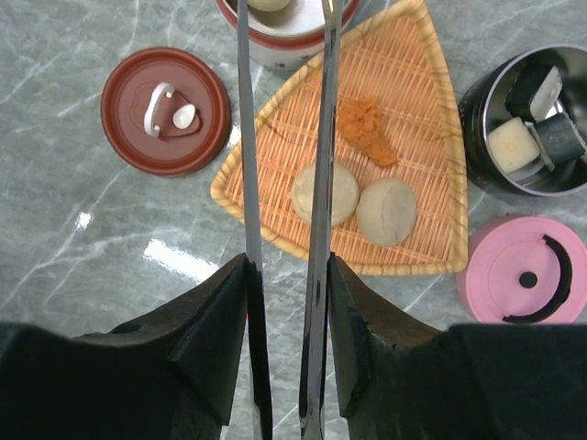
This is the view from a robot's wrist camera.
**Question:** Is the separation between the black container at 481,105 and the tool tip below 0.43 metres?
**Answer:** yes

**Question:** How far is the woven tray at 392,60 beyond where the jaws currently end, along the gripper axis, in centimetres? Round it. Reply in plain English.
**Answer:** Projected onto the approach axis, the distance from the fingertips to the woven tray at 392,60 comes to 21 centimetres.

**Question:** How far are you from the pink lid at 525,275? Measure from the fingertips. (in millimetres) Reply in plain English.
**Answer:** Measured at the fingertips, my distance to the pink lid at 525,275 is 292 millimetres.

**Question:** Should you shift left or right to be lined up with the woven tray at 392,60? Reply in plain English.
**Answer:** Relative to my fingers, the woven tray at 392,60 is on my right.

